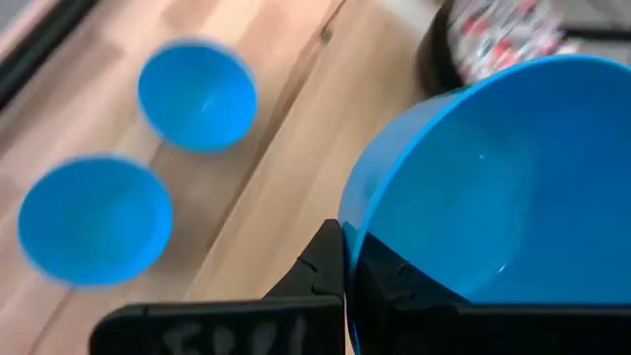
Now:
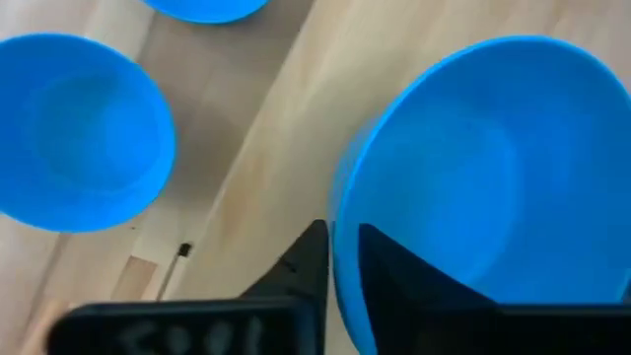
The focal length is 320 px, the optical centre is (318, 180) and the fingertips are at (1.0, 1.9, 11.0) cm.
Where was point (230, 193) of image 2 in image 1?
[220, 246]
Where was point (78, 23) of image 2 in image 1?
[109, 148]
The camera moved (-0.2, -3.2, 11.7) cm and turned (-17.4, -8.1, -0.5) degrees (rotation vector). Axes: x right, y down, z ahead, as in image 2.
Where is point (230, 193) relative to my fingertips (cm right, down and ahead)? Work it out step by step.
Same point in image 1: (220, 246)
Lens distortion: small
Corrected for the turn = (220, 246) rotated by (17.4, 8.1, 0.5) degrees = (269, 146)
Shift in y = 146 - 193 = -47 px
Pixels from centre = 146 - 180 = -34 px
Depth = (focal length * move down - pixels from centre * move ahead) / shift = (320 * (-3.2) - (-34) * 11.7) / (-47) = (-1024 - (-397.8)) / (-47) = -626.2 / (-47) = 13.3 cm
Right of the camera = (x - centre x) * depth / focal length = (230 - 318) * 13.3 / 320 = -3.7 cm
Down from the camera = (y - centre y) * depth / focal length = (193 - 180) * 13.3 / 320 = 0.5 cm
From the fingertips = (right, down, depth) - fingertips = (-3.7, 0.5, 13.3) - (1.0, 1.9, 11.0) = (-4.7, -1.4, 2.3) cm
Between the fingers? no
